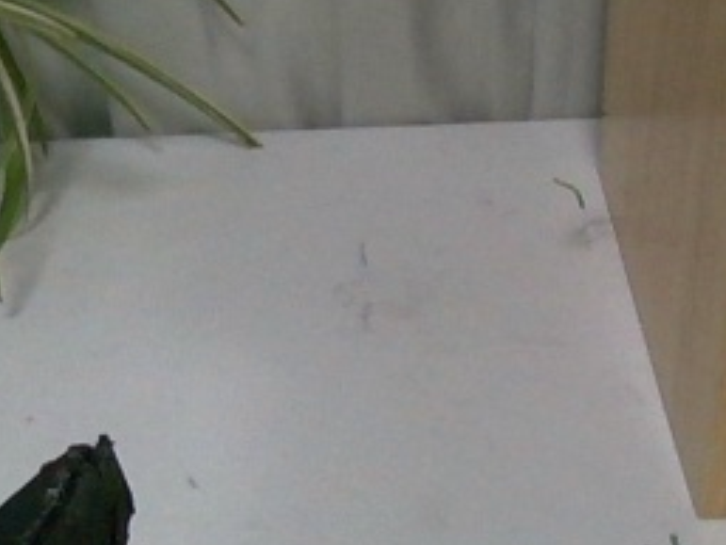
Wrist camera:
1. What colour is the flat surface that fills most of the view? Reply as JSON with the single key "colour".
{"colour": "white"}
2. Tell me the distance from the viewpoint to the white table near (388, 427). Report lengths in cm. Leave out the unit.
48.2
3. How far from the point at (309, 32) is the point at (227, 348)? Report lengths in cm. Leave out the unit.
22.3
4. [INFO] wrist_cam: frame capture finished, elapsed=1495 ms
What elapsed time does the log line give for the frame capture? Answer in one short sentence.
The log gives an elapsed time of 1495 ms.
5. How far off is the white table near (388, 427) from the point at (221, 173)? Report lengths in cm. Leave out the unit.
23.7
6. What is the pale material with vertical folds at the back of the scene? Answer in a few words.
A hanging curtain
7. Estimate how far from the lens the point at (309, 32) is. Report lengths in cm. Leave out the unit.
66.4
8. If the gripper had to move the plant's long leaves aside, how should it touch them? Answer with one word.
Gently
